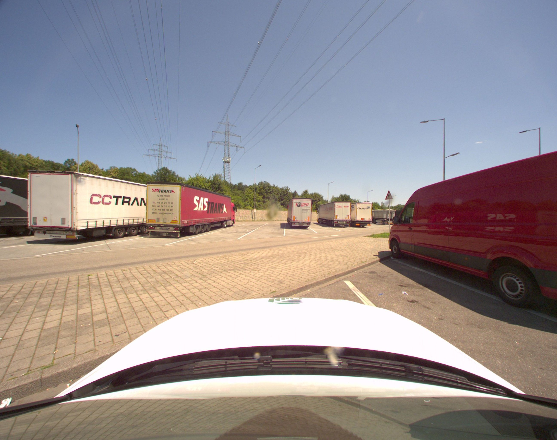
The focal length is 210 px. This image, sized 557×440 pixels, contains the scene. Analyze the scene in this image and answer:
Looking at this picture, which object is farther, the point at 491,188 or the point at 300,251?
the point at 300,251

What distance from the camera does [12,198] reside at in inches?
540

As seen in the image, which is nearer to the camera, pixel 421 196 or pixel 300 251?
pixel 421 196

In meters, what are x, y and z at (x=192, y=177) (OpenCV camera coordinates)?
(-19.08, -8.59, 43.95)

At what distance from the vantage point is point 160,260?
24.5 ft

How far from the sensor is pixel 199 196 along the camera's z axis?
1817cm

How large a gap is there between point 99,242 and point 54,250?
283 cm

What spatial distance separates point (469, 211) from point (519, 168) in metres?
1.17

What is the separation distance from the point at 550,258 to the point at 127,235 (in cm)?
2008

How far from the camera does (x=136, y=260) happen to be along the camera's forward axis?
7.58 metres

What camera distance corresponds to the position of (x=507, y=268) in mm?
3669

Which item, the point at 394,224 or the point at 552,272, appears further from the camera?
the point at 394,224

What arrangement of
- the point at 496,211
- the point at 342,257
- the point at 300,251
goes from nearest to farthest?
the point at 496,211
the point at 342,257
the point at 300,251

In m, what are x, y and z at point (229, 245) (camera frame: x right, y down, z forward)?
(-3.05, 1.49, 11.98)

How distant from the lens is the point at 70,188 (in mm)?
11114

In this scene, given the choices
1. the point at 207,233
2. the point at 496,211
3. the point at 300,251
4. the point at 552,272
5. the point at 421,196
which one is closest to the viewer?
the point at 552,272

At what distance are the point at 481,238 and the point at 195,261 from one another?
7.36m

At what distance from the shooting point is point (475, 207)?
14.4 ft

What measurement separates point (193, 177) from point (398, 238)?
4614 cm

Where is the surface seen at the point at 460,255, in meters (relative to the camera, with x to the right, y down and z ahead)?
(4.04, 0.83, 4.74)

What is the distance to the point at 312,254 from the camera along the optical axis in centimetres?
821

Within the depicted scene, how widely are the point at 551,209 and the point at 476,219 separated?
4.31ft

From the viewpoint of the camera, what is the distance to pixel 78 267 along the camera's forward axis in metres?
6.53
